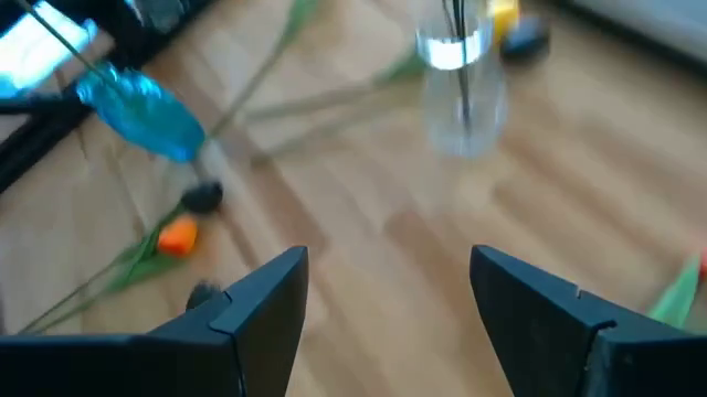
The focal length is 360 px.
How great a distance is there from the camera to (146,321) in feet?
1.282

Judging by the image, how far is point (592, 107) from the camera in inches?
12.63

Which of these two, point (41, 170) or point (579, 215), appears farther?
point (41, 170)

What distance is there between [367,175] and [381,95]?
0.098 metres

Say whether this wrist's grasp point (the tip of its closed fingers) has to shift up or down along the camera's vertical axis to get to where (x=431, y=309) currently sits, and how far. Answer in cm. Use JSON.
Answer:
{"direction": "down", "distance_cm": 7.6}

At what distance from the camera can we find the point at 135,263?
0.415 metres

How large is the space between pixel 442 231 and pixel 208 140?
32.1 centimetres

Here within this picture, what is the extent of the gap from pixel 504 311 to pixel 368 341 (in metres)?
0.247

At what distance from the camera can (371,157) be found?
1.230ft

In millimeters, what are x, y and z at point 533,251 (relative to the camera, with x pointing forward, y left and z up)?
(296, -143, -44)

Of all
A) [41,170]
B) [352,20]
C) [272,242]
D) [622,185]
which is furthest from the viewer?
[41,170]

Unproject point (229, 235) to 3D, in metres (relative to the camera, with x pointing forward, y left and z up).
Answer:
(0.397, 0.146, -0.041)

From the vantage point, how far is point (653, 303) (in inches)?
10.17

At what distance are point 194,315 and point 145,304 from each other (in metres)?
0.410

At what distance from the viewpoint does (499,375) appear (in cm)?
27.2

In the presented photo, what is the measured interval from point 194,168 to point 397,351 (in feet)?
1.080

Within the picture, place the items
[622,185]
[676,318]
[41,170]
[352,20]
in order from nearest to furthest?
1. [676,318]
2. [622,185]
3. [352,20]
4. [41,170]

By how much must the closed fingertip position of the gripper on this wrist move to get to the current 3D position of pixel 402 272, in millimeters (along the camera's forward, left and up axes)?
(214, -27, -49)

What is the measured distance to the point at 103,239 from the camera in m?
0.458

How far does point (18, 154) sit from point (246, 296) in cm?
71.9

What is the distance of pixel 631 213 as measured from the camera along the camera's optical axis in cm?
28.3

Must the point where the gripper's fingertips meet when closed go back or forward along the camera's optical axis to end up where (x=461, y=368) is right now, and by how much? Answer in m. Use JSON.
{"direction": "forward", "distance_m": 0.173}

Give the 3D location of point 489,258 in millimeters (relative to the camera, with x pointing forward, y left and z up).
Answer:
(93, -34, -16)

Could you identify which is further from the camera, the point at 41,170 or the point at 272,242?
the point at 41,170

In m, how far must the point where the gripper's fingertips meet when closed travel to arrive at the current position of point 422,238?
0.225

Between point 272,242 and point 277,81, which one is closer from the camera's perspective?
point 272,242

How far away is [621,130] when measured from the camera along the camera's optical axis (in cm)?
30.6
